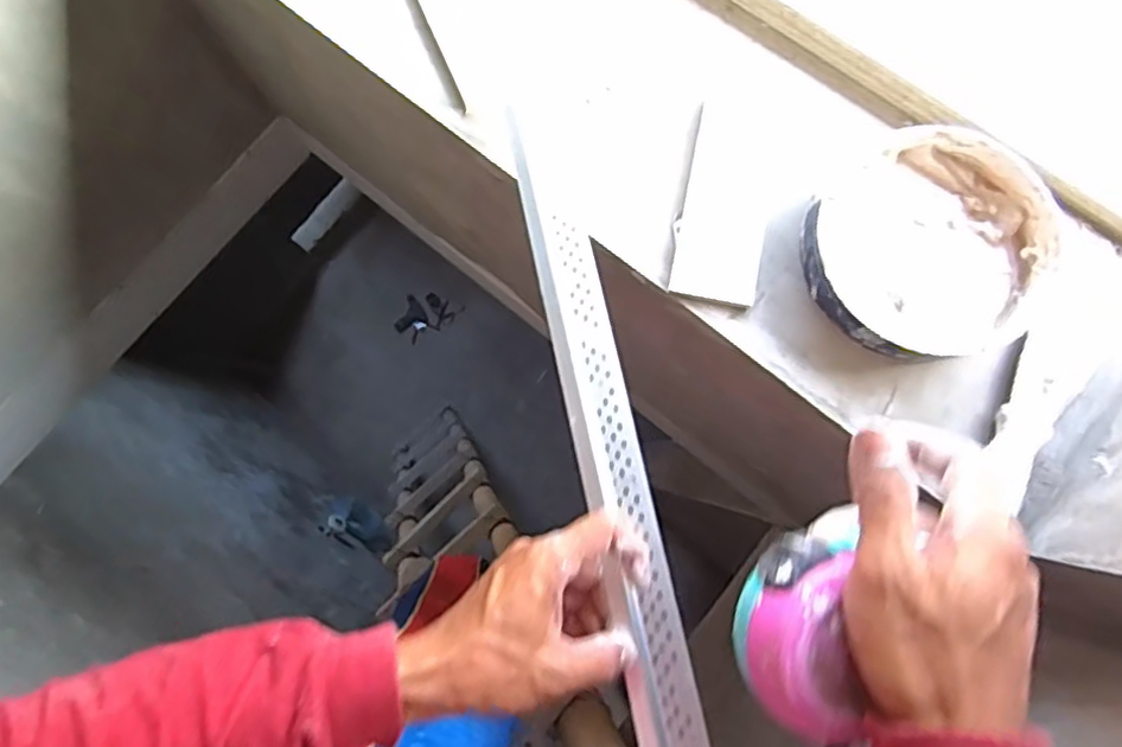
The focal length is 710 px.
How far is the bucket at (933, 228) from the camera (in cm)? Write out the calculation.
Edges: (802, 242), (1065, 242)
Actual size ≈ 17.2 cm
Size in the image = 1065 − 802 = 263 px
Depth = focal length × actual size / size in the image = 710 × 17.2 / 263 = 46.4 cm
